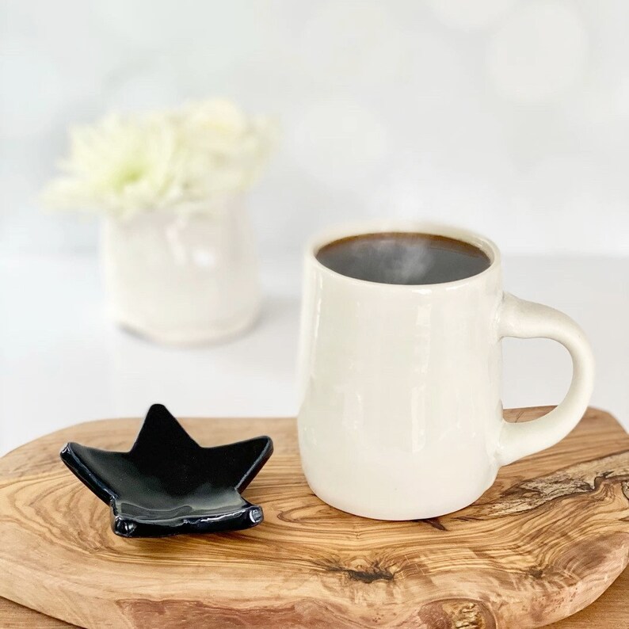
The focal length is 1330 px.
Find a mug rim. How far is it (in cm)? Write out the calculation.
Position in the image: (402, 228)
Edge pixels: (308, 242), (500, 253)
Size in the image = sqrt((500 - 308)^2 + (253 - 242)^2) = 192 px
True size: about 8.3 cm
Distance = focal length * true size / size in the image = 1330 * 8.3 / 192 = 57.5 cm
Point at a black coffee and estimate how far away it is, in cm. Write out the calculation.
Position in the image: (404, 257)
Edge pixels: (317, 256), (489, 261)
Size in the image = sqrt((489 - 317)^2 + (261 - 256)^2) = 172 px
True size: about 7.3 cm
Distance = focal length * true size / size in the image = 1330 * 7.3 / 172 = 56.4 cm
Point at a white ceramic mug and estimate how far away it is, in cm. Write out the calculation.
Position in the image: (419, 383)
Edge pixels: (300, 447), (559, 312)
Size in the image = sqrt((559 - 300)^2 + (447 - 312)^2) = 292 px
True size: about 11.9 cm
Distance = focal length * true size / size in the image = 1330 * 11.9 / 292 = 54.2 cm
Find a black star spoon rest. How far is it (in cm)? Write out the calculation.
Position in the image: (173, 480)
Edge pixels: (71, 470), (245, 485)
Size in the image = sqrt((245 - 71)^2 + (485 - 470)^2) = 175 px
True size: about 7.4 cm
Distance = focal length * true size / size in the image = 1330 * 7.4 / 175 = 56.2 cm
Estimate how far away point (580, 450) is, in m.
0.62
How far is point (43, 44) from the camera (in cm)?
98.7
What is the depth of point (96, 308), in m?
0.97
